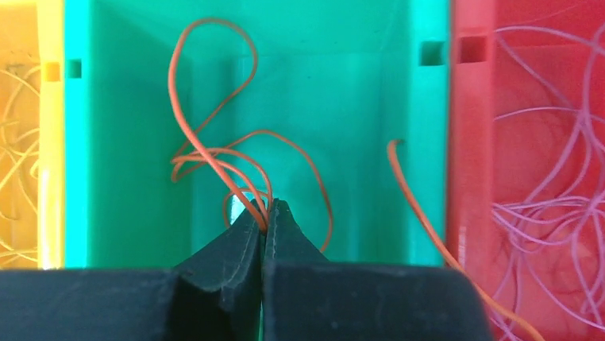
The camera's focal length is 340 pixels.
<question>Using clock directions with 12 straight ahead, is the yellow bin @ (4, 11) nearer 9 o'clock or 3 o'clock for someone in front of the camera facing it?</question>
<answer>3 o'clock</answer>
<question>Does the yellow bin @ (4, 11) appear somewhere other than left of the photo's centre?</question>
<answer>no</answer>
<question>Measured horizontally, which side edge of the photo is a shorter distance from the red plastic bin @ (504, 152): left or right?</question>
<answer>right</answer>
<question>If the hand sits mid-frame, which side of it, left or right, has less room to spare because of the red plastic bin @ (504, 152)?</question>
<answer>right</answer>
